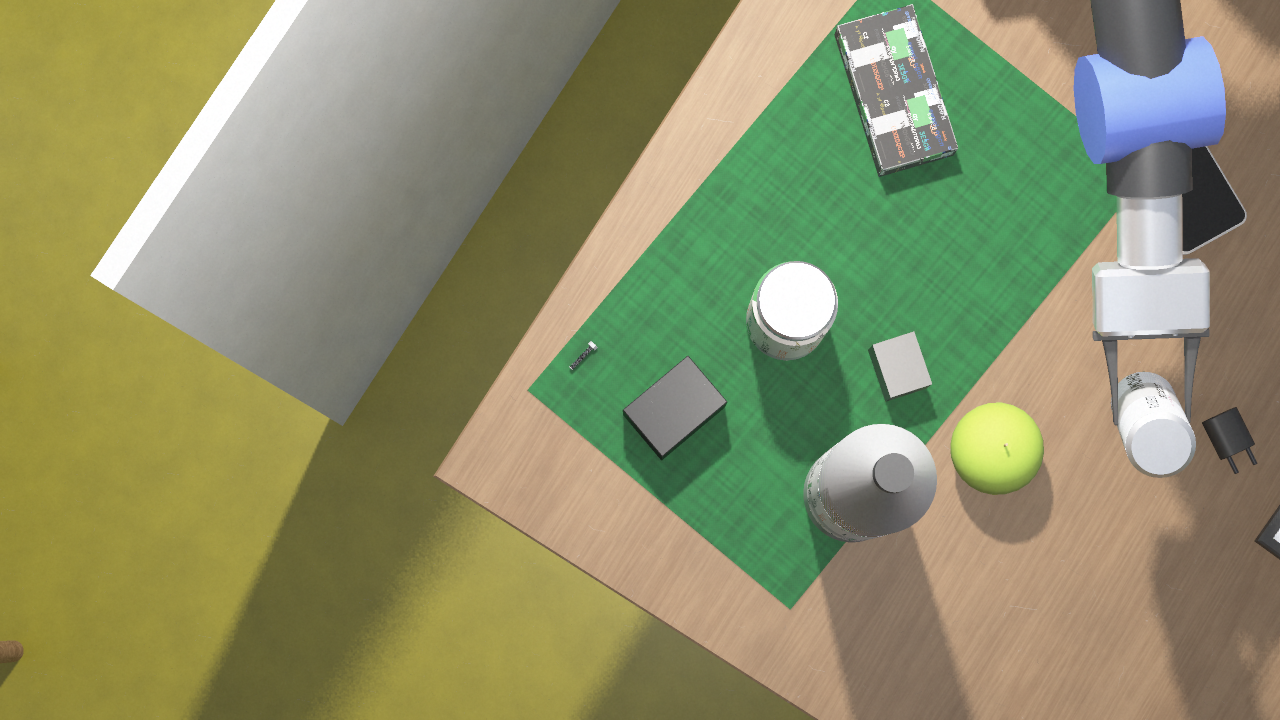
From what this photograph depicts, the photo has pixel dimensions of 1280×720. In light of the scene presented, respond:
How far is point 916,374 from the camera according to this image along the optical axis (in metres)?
1.813

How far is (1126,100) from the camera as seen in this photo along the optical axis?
151.3cm

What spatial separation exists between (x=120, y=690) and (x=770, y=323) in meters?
1.268

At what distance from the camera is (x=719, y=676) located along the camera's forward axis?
8.563ft

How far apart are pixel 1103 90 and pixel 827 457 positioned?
373 mm

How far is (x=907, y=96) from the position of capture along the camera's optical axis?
1.850 metres

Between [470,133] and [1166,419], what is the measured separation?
3.385 ft

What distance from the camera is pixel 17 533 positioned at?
103.58 inches

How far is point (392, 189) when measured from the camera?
6.986ft

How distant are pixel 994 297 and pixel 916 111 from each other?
7.32 inches

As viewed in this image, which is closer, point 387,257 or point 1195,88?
point 1195,88

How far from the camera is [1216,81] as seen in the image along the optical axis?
1515 mm

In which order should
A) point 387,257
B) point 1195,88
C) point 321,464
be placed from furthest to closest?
point 321,464, point 387,257, point 1195,88

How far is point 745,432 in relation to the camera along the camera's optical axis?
6.054 ft

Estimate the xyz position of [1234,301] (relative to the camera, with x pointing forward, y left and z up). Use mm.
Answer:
(1861, -550, 54)

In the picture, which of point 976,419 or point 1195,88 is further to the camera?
point 976,419

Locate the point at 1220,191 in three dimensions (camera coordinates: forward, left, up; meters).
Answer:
(1.865, -0.538, 0.156)
